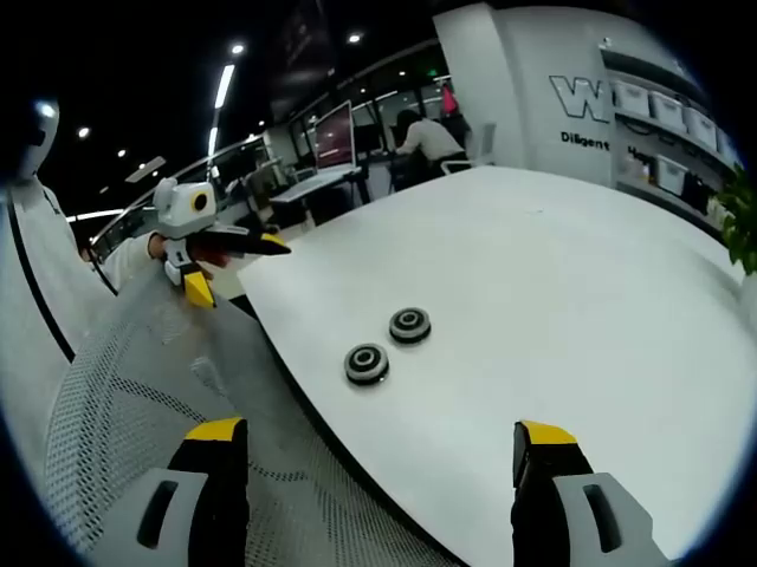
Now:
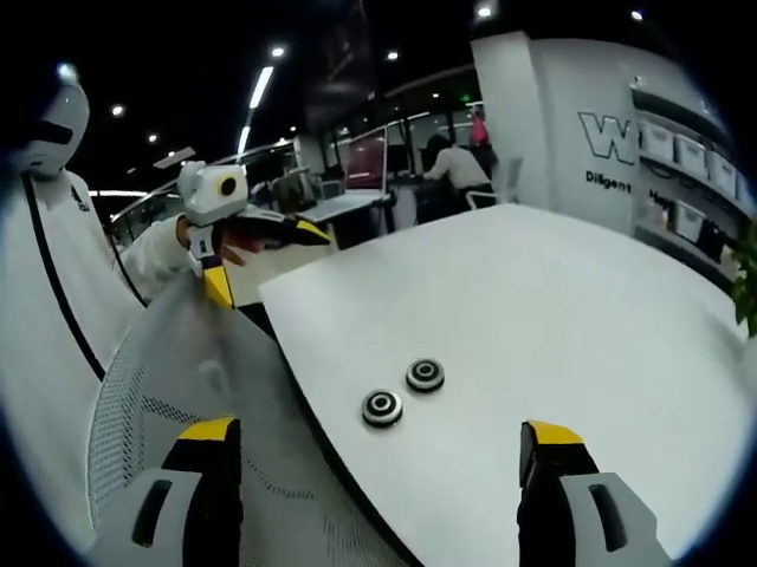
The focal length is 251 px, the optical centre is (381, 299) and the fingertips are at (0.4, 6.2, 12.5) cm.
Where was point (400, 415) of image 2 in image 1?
[386, 369]
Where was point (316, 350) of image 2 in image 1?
[296, 320]
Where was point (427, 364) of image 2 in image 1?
[411, 312]
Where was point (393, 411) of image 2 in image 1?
[377, 365]
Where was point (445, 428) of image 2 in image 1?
[436, 378]
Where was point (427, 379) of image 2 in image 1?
[412, 328]
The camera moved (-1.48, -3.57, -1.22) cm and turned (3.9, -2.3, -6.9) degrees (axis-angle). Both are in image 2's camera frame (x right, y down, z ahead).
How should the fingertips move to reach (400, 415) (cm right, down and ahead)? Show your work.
Match in image 1: (386, 369)
Lens distortion: too large to triangulate
Depth by eye ≈ 23.9 cm
Right of the camera ≈ 1.9 cm
Down from the camera ≈ 11.9 cm
From the fingertips = (right, down, depth) − fingertips = (1.9, 11.9, 23.9) − (0.4, 6.2, 12.5) = (1.5, 5.7, 11.4) cm
Is that point where the fingertips would close? no
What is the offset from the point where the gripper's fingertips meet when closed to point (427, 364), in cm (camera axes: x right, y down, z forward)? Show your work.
Match in image 1: (411, 312)
Lens distortion: small
Corrected for the turn = (411, 312) rotated by (-3.9, 2.3, 6.9) degrees = (419, 333)
Parallax in y = 333 − 364 = -31 px
Pixels from centre = 333 − 299 = 34 px
Depth = (focal length × move down − pixels from centre × move ahead) / parallax = (251 × (-3.57) − 34 × (-1.22)) / (-31) = (-896.07 − (-41.48)) / (-31) = -854.59 / (-31) = 27.6 cm
Right of the camera ≈ 5.2 cm
Down from the camera ≈ 7.4 cm
From the fingertips = (right, down, depth) − fingertips = (5.2, 7.4, 27.6) − (0.4, 6.2, 12.5) = (4.8, 1.2, 15.1) cm
Is that point where the fingertips would close? no
